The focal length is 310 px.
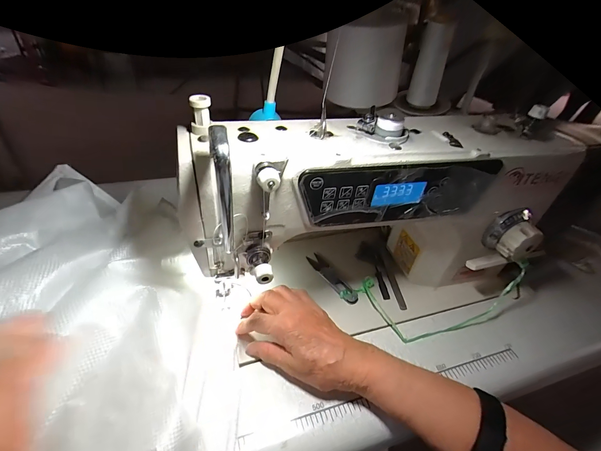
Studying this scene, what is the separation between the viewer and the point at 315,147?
267 mm

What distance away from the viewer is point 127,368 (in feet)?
0.804

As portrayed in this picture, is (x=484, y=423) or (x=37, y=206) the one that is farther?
(x=37, y=206)

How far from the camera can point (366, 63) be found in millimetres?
585

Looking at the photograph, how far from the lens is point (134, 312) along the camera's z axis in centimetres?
27.0

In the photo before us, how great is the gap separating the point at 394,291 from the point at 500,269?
15.5 centimetres

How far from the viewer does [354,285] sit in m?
0.426

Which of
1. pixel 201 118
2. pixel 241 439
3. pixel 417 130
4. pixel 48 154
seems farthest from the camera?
pixel 48 154

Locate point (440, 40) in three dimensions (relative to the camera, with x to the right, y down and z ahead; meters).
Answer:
(0.252, -0.333, 0.555)

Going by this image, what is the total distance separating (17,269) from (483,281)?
0.528 m

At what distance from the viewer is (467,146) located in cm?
30.1

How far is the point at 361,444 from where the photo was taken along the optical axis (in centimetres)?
29.6

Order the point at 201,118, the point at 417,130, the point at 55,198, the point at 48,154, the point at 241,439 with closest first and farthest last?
the point at 201,118
the point at 241,439
the point at 417,130
the point at 55,198
the point at 48,154

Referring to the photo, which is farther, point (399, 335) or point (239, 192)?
point (399, 335)

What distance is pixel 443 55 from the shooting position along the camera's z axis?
56.8 cm

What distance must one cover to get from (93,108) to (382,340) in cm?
179.7

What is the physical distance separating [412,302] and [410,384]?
138 millimetres

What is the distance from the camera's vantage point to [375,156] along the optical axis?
0.277 m

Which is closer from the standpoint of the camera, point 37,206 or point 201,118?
point 201,118

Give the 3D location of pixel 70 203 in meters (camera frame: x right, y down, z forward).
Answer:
(-0.270, -0.026, 0.363)

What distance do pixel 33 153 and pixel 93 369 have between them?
5.379ft

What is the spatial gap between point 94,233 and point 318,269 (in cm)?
27.4

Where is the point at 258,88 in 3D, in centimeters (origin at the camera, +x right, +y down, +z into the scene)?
(-26.1, -85.9, 193.6)
